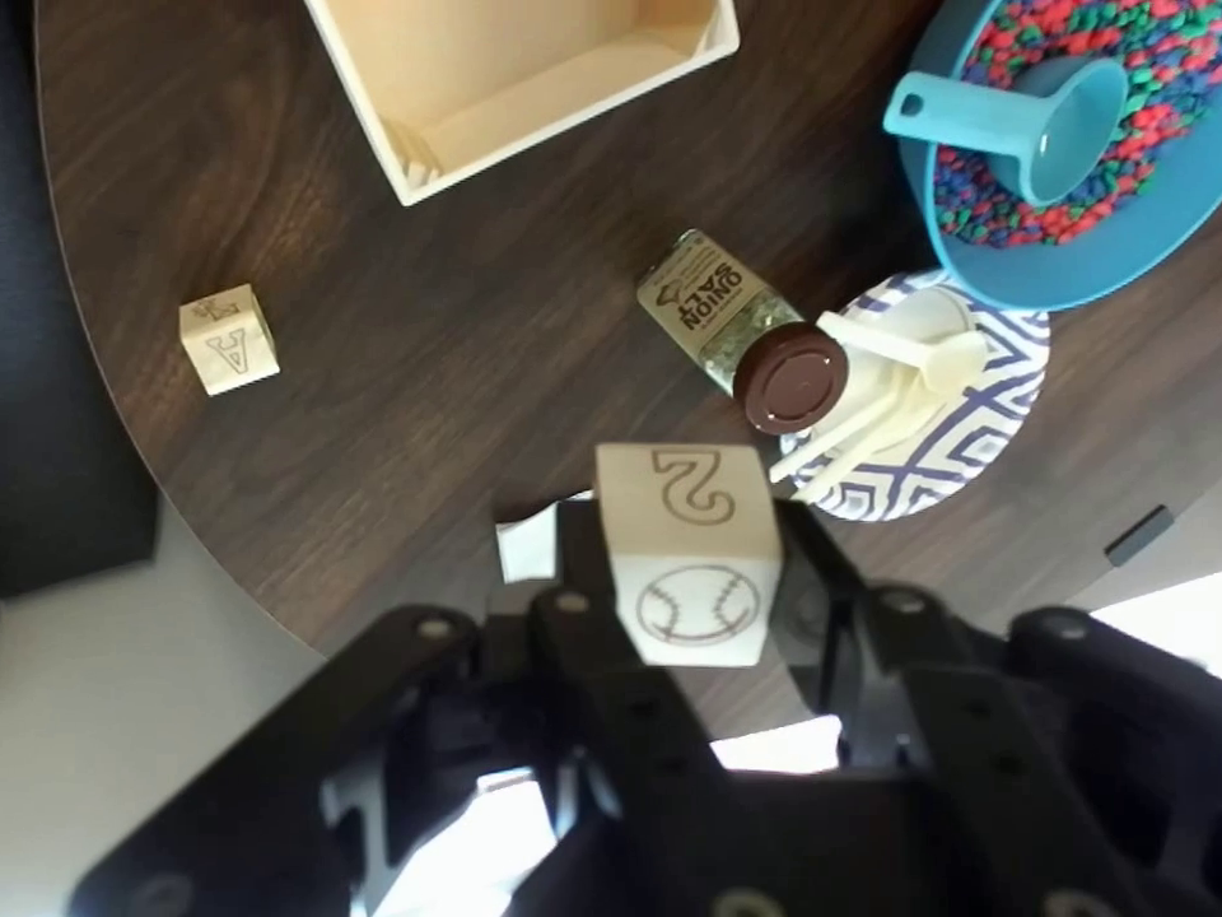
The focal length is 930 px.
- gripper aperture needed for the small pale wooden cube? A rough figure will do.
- about 1 in
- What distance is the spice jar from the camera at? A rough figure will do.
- about 15 in
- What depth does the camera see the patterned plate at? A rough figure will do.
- about 20 in
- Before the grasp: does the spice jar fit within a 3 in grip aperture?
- yes
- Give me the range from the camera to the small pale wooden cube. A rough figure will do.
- about 6 in
